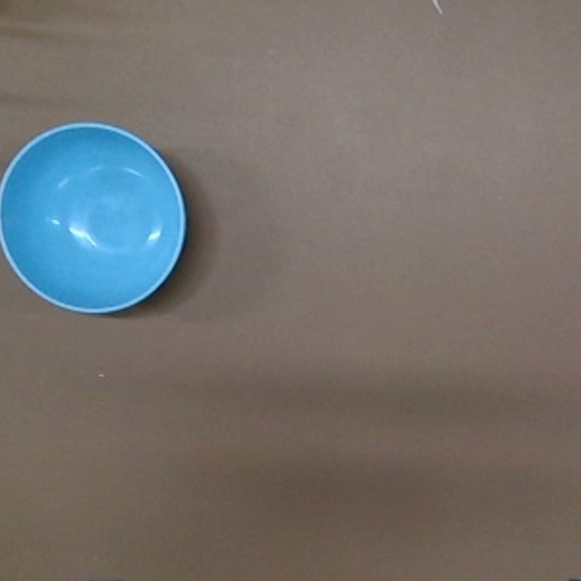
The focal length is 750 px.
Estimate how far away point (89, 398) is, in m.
0.597
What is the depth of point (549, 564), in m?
0.611
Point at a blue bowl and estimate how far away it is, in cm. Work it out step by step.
Pixel: (91, 219)
Edge pixels: (91, 124), (91, 311)
Span in pixels = 311 − 124 = 187 px
Actual span ≈ 13.5 cm
Distance from the camera = focal length × actual span / span in pixels = 750 × 13.5 / 187 = 54.1 cm
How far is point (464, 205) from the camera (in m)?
0.580
